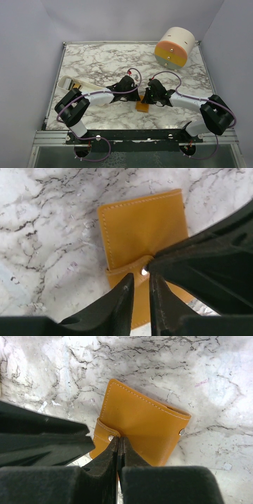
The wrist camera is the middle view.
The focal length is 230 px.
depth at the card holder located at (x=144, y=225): 172 mm
